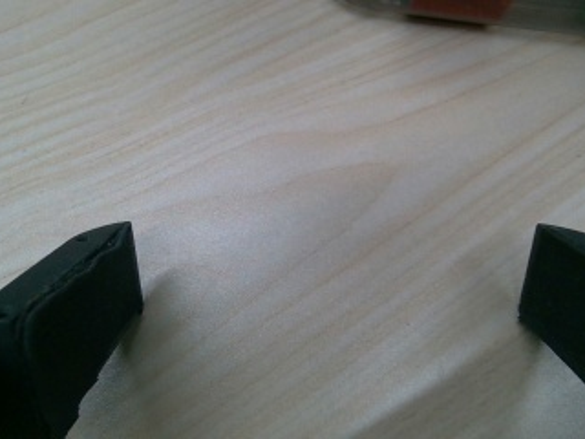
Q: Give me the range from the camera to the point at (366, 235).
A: 10.4 cm.
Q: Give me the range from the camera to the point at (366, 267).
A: 10.0 cm.
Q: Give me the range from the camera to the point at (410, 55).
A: 13.3 cm.
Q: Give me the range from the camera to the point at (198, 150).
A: 11.7 cm.
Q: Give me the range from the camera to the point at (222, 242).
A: 10.4 cm.
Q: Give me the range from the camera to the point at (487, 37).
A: 13.7 cm.
